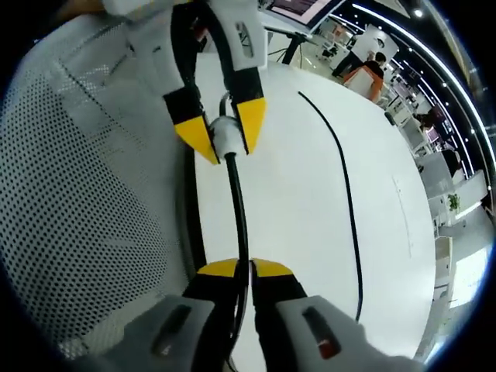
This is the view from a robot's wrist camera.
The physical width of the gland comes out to 2cm.
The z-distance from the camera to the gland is 10cm.
